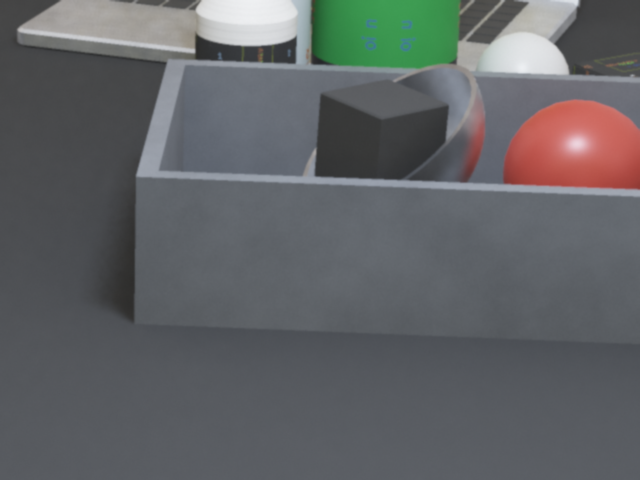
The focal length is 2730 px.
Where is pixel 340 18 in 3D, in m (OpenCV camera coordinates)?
(0.012, -0.129, 1.594)

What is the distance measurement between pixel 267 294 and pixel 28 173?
26.2cm

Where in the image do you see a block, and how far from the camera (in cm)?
[377, 131], 132.4 cm

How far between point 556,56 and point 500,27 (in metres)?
0.188

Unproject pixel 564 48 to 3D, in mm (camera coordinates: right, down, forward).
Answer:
(161, -126, 1802)

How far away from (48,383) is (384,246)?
0.176 m

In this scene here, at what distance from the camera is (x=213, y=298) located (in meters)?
1.312

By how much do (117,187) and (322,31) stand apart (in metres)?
0.179

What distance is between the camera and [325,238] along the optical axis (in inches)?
51.18

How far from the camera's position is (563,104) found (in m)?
1.409

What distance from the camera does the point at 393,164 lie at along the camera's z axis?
4.384 feet

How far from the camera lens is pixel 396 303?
1.310 metres

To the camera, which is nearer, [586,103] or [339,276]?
[339,276]

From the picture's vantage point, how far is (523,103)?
147.3cm

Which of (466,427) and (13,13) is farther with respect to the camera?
(13,13)

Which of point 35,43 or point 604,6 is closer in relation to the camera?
point 35,43

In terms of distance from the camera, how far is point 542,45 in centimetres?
161.0

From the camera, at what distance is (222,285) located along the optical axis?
1309 millimetres
